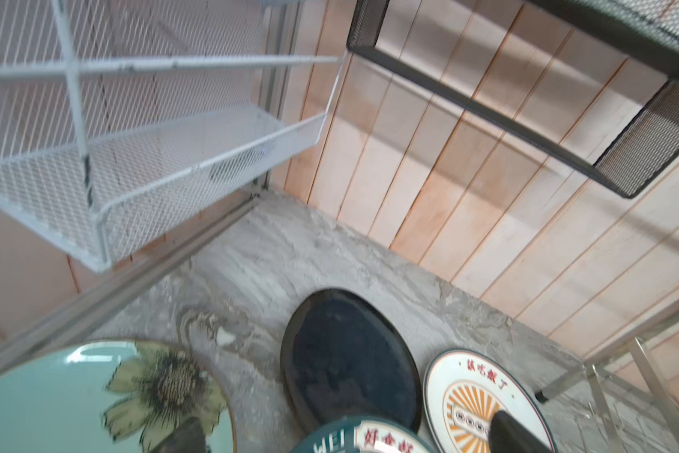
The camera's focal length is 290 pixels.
> Relative to the gripper, is the teal flower plate at [55, 424] on the left?
yes
> how far till the fingertips are even with the teal flower plate at [55, 424]
Tell me briefly.
About 8.9 cm, forward only.
